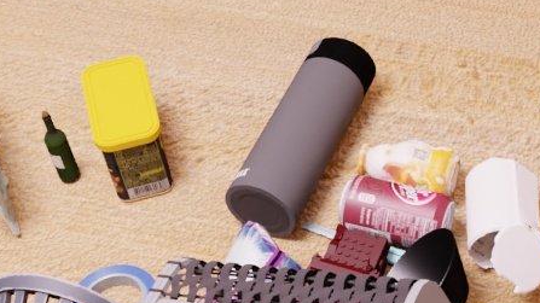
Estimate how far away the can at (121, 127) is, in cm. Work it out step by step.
Opposite edges: (111, 59), (144, 198)
Real size across the line of sight ≈ 16.1 cm
Apparent size = sqrt((144 - 111)^2 + (198 - 59)^2) = 143 px
Focal length ≈ 1110 px
Depth = focal length * real size / apparent size = 1110 * 16.1 / 143 = 125.0 cm
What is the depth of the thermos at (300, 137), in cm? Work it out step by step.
Opposite edges: (350, 41), (254, 222)
Real size across the line of sight ≈ 23.0 cm
Apparent size = sqrt((350 - 254)^2 + (222 - 41)^2) = 205 px
Depth = focal length * real size / apparent size = 1110 * 23.0 / 205 = 124.5 cm
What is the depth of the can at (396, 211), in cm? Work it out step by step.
Opposite edges: (341, 199), (452, 226)
Real size across the line of sight ≈ 12.2 cm
Apparent size = sqrt((452 - 341)^2 + (226 - 199)^2) = 114 px
Depth = focal length * real size / apparent size = 1110 * 12.2 / 114 = 118.8 cm
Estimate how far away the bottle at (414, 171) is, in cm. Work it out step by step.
Opposite edges: (360, 153), (456, 177)
Real size across the line of sight ≈ 10.9 cm
Apparent size = sqrt((456 - 360)^2 + (177 - 153)^2) = 99 px
Depth = focal length * real size / apparent size = 1110 * 10.9 / 99 = 122.2 cm
